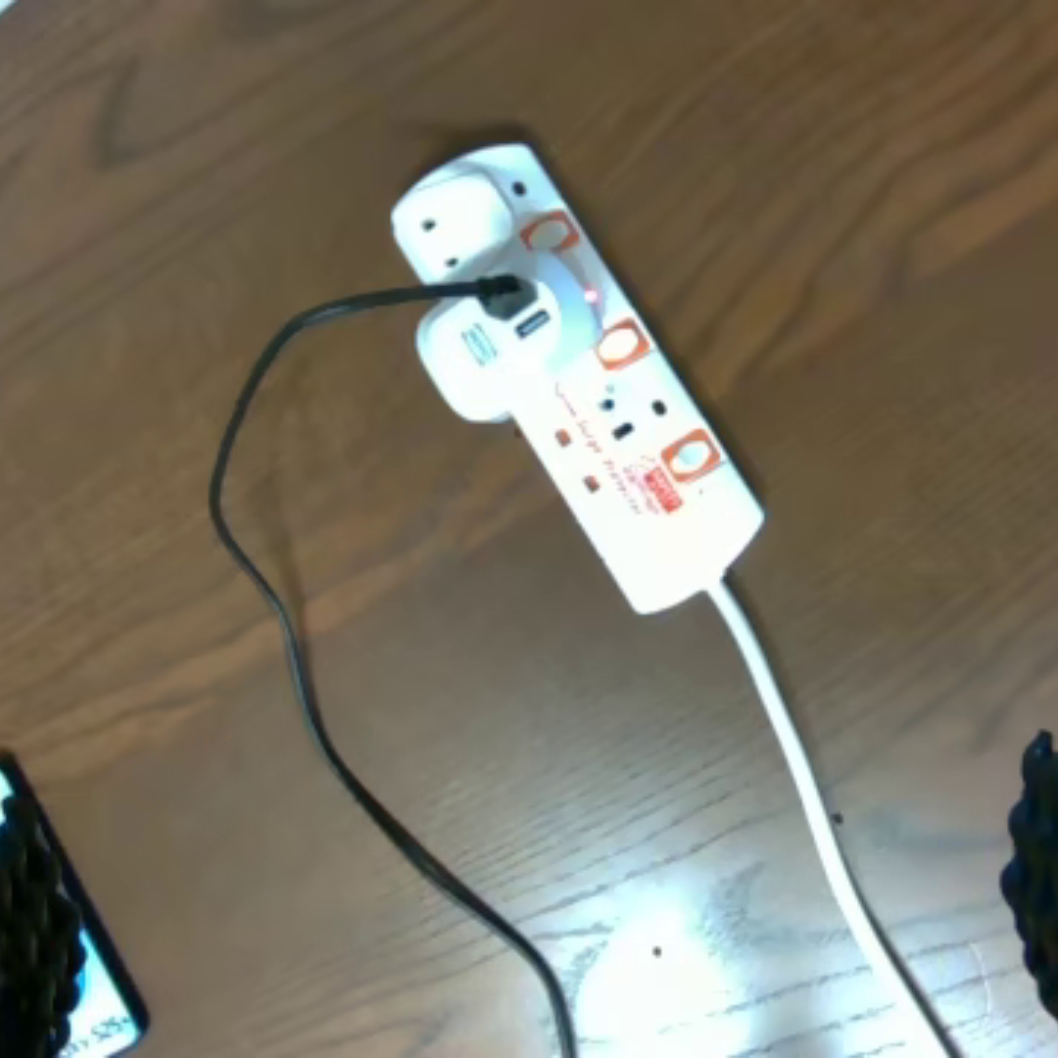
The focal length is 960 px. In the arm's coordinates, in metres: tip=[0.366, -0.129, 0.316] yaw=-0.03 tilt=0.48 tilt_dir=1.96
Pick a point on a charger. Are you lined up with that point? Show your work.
Charger: pixel (492, 351)
Where the gripper would land: (666, 613)
Gap right in the picture ≈ -0.062 m
Gap up in the picture ≈ 0.103 m
Picture right, in the arm's axes = (cos(yaw), sin(yaw)) = (cos(-0.03), sin(-0.03)) = (1.000, -0.030)
Picture up, in the arm's axes = (-sin(yaw), cos(yaw)) = (0.030, 1.000)
Move = gap right × picture right + gap up × picture up = -0.062 × (1.000, -0.030) + 0.103 × (0.030, 1.000) = (-0.059, 0.105) m
New position = tip + move = (0.366, -0.129) + (-0.059, 0.105) = (0.307, -0.024) m
Length of the move = √((-0.059)² + 0.105²) = 0.120 m
Lined up (within 0.02 m)? 0.120 ≥ 0.02, so no
